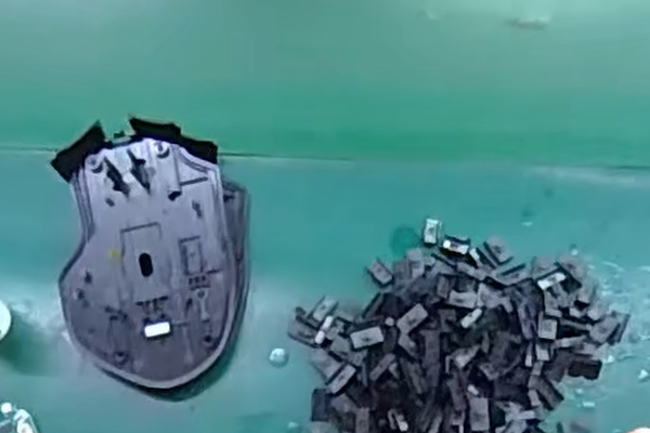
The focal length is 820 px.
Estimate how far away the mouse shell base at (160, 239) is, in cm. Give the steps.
Edge pixels: (148, 121), (148, 392)
Real span ≈ 12.2 cm
Span in the image = 392 - 121 = 271 px
Depth = focal length × real span / span in the image = 820 × 12.2 / 271 = 36.9 cm
